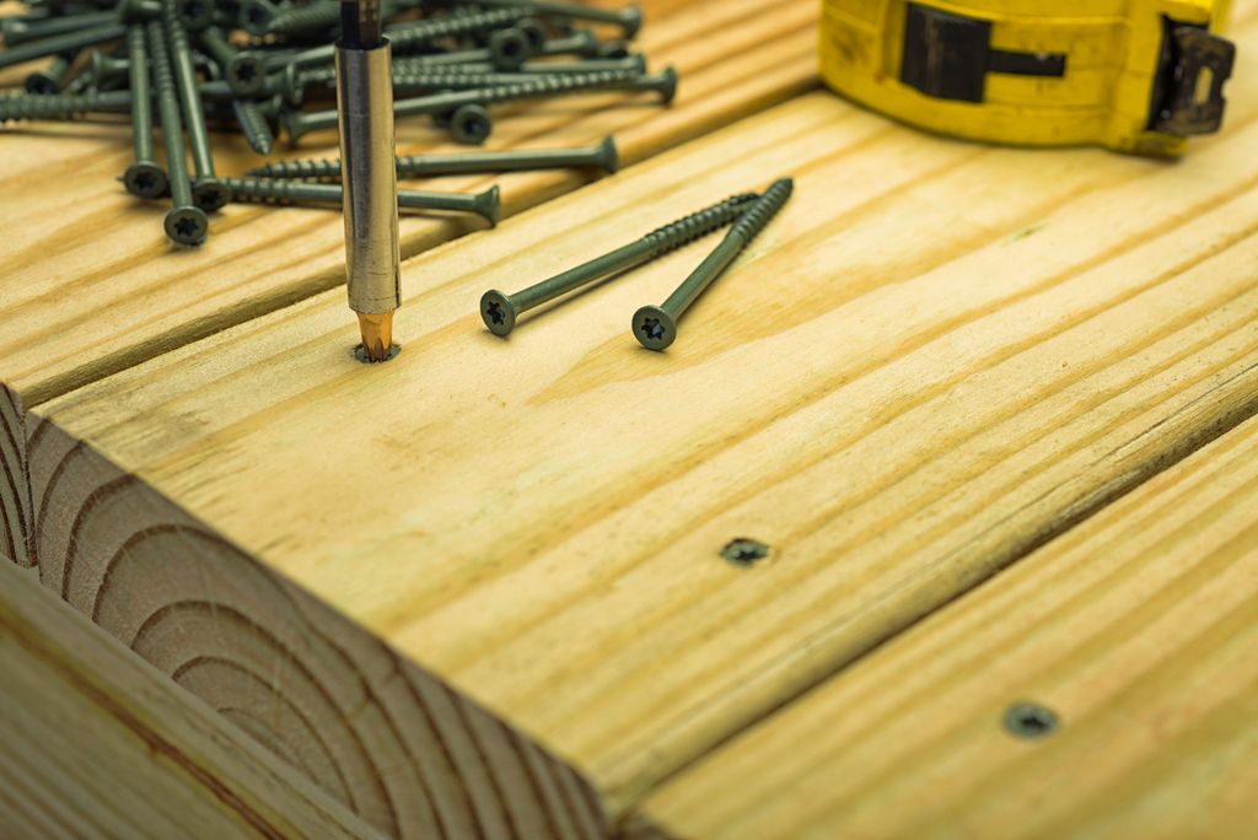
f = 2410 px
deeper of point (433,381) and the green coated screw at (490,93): the green coated screw at (490,93)
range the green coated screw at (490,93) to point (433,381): 0.103 m
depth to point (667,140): 0.441 m
